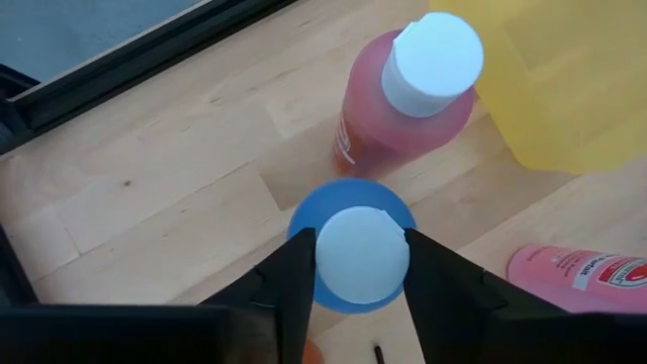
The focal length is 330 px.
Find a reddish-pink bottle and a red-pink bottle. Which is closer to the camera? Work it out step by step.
Reddish-pink bottle: at (589, 281), depth ≈ 17.8 cm
Red-pink bottle: at (419, 65), depth ≈ 9.9 cm
Compare the depths: 9.9 < 17.8
Closer: red-pink bottle
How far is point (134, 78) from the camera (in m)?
0.253
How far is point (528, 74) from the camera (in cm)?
19.8
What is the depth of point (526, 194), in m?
0.260
